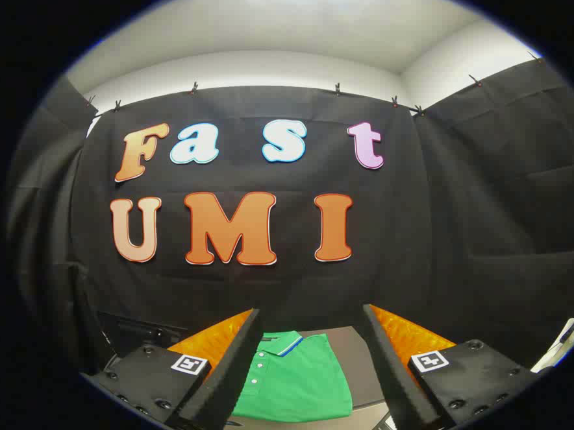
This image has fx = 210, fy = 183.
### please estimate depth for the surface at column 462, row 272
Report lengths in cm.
68.5

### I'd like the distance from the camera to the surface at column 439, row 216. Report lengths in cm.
87.6

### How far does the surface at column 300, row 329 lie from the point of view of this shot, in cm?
81.0

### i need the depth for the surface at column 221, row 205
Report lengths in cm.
84.8

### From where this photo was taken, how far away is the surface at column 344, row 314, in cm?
84.0

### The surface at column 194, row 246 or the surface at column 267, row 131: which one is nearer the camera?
surface at column 194, row 246

